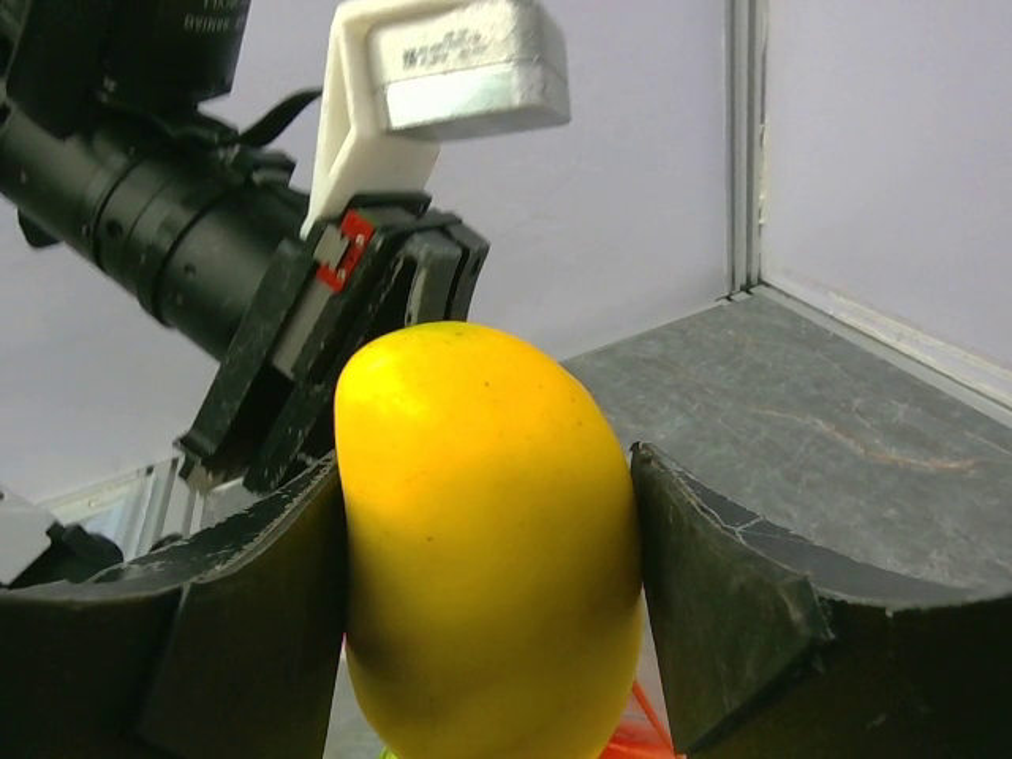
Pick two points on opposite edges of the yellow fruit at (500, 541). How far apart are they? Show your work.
Actual size ≈ 5.5 cm
Edges: (350, 549), (636, 534)
Size in pixels = √((636 - 350)² + (549 - 534)²) = 286 px
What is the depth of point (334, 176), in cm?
14.5
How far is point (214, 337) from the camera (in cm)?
17.5
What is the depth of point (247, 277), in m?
0.17
